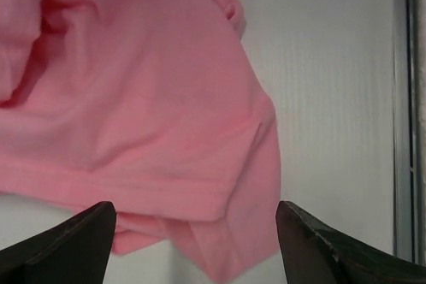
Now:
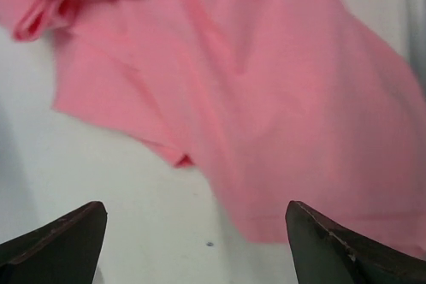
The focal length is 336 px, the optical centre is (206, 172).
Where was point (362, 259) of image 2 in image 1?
on the gripper
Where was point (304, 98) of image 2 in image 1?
hidden
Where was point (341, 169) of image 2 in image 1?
out of view
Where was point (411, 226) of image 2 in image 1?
out of view
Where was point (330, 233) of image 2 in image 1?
on the gripper
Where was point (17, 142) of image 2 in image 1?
out of view
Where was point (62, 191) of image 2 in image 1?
out of view
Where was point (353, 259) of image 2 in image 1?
on the gripper
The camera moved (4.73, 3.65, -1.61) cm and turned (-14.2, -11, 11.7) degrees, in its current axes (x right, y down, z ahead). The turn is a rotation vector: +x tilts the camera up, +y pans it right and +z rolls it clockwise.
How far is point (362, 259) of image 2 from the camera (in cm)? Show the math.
Match in image 1: it moves with the camera, so can't triangulate
Estimated depth ~ 8.1 cm
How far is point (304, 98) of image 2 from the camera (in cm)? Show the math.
Match in image 1: hidden, so can't triangulate
Estimated depth ~ 23.9 cm
